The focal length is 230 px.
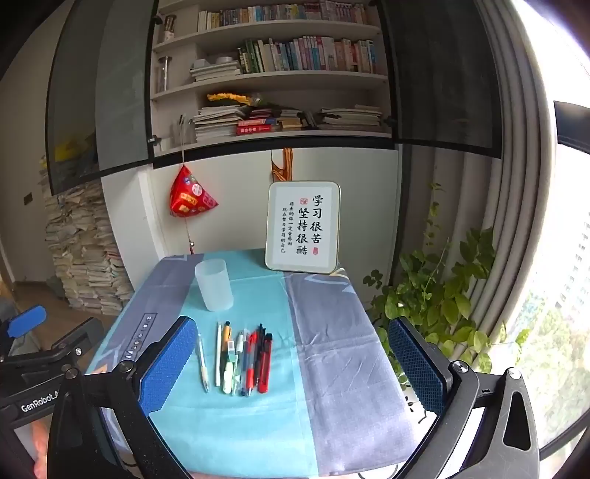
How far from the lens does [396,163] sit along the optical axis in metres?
0.834

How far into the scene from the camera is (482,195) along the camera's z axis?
502mm

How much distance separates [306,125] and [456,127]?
62.1 centimetres

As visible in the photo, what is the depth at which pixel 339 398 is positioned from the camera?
278 mm

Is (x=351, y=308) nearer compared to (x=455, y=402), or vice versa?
(x=455, y=402)

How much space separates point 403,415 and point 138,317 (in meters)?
0.570

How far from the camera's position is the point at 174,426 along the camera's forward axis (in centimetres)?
22.3

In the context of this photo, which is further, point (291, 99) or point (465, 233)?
point (291, 99)

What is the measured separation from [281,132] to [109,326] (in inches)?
57.87

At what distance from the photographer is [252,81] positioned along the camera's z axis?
0.746 meters

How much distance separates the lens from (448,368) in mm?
63

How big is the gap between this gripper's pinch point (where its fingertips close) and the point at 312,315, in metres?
0.337

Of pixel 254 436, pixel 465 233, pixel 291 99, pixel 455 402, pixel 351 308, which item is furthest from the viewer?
pixel 291 99

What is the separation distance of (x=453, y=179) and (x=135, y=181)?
1192 mm

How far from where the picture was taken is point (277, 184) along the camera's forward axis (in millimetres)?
603

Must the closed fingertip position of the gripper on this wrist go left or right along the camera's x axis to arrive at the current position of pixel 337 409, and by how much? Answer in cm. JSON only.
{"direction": "right", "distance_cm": 6.1}

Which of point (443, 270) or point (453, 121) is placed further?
point (443, 270)

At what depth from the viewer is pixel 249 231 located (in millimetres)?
929

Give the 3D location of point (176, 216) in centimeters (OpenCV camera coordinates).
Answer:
(-47.5, -14.3, 82.6)

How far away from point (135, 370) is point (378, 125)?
43.58 inches

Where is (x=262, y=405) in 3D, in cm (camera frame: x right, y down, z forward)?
(-4.4, 22.2, 27.3)

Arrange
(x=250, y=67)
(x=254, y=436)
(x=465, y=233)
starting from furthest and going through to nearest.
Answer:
(x=250, y=67)
(x=465, y=233)
(x=254, y=436)

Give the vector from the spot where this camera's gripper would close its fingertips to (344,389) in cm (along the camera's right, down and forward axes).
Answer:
(7.5, 17.0, 16.1)

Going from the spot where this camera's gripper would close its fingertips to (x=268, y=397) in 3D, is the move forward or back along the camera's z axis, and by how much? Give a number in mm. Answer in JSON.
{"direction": "forward", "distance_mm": 157}

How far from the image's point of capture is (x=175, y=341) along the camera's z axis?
8.6cm

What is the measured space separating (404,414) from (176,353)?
315 mm

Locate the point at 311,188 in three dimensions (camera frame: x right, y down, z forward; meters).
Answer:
(0.046, -0.166, 0.583)
